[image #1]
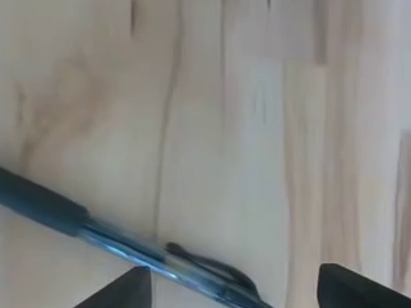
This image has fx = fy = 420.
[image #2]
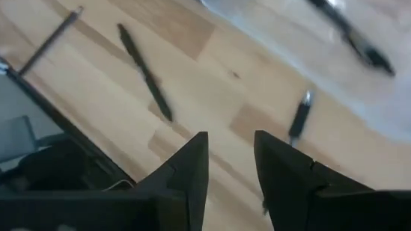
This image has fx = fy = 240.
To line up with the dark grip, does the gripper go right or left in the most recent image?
right
